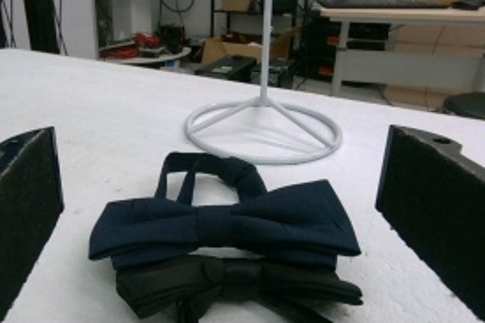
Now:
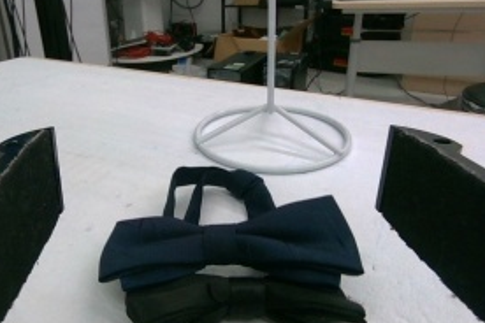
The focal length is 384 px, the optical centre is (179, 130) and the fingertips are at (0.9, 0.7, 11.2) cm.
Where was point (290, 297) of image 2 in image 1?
[286, 277]
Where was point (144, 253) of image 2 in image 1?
[136, 231]
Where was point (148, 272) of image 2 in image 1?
[140, 251]
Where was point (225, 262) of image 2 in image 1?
[218, 244]
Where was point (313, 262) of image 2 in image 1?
[310, 242]
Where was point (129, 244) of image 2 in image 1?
[120, 223]
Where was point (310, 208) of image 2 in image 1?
[305, 191]
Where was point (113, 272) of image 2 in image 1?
[103, 250]
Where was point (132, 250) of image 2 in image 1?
[124, 228]
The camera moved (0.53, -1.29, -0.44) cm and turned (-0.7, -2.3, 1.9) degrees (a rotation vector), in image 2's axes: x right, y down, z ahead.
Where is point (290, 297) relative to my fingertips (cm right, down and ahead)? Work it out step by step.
Match in image 1: (286, 277)
Lens distortion: small
Without the rotation = (286, 277) rotated by (0.7, 2.3, -1.9) degrees = (307, 270)
Disparity in y = 270 − 297 = -27 px
Pixels from centre = 270 − 130 = 140 px
Depth = (focal length × move down − pixels from centre × move ahead) ÷ disparity = (384 × (-1.29) − 140 × (-0.44)) ÷ (-27) = (-495.36 − (-61.6)) ÷ (-27) = -433.76 ÷ (-27) = 16.1 cm
Right of the camera = (x − centre x) × depth ÷ focal length = (290 − 179) × 16.1 ÷ 384 = 4.7 cm
Down from the camera = (y − centre y) × depth ÷ focal length = (297 − 130) × 16.1 ÷ 384 = 7.0 cm
Offset = (right, down, depth) − fingertips = (4.7, 7.0, 16.1) − (0.9, 0.7, 11.2) = (3.8, 6.3, 4.9) cm
Between the fingers? no
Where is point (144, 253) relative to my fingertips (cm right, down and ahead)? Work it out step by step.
Match in image 1: (136, 231)
Lens distortion: small
Without the rotation = (136, 231) rotated by (0.7, 2.3, -1.9) degrees = (155, 227)
Disparity in y = 227 − 253 = -26 px
Pixels from centre = 227 − 130 = 97 px
Depth = (focal length × move down − pixels from centre × move ahead) ÷ disparity = (384 × (-1.29) − 97 × (-0.44)) ÷ (-26) = (-495.36 − (-42.68)) ÷ (-26) = -452.68 ÷ (-26) = 17.4 cm
Right of the camera = (x − centre x) × depth ÷ focal length = (144 − 179) × 17.4 ÷ 384 = -1.6 cm
Down from the camera = (y − centre y) × depth ÷ focal length = (253 − 130) × 17.4 ÷ 384 = 5.6 cm
Offset = (right, down, depth) − fingertips = (-1.6, 5.6, 17.4) − (0.9, 0.7, 11.2) = (-2.5, 4.9, 6.2) cm
Between the fingers? no
